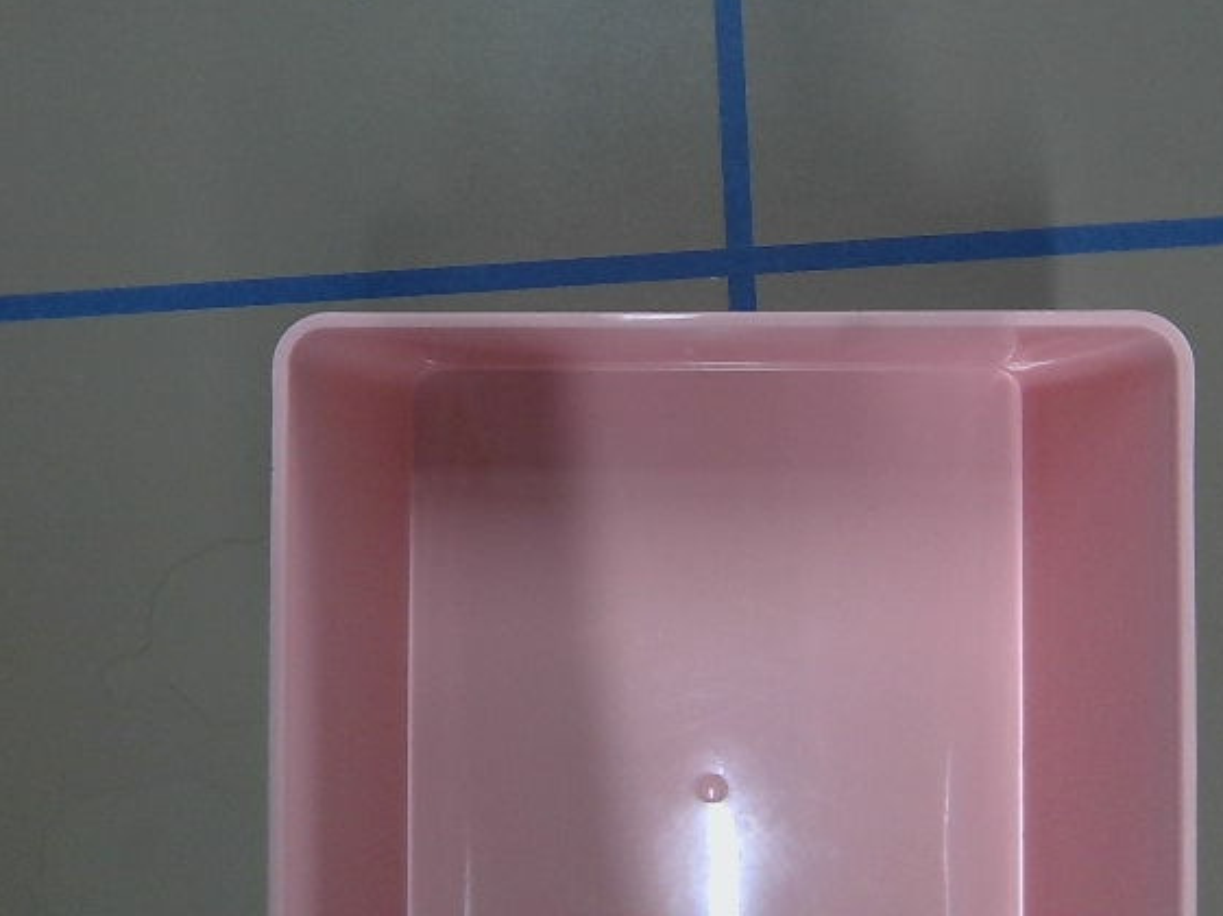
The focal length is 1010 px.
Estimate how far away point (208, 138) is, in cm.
38.6
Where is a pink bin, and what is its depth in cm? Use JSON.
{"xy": [679, 616], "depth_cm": 37.0}
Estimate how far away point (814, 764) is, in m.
0.366
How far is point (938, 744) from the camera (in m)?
0.364
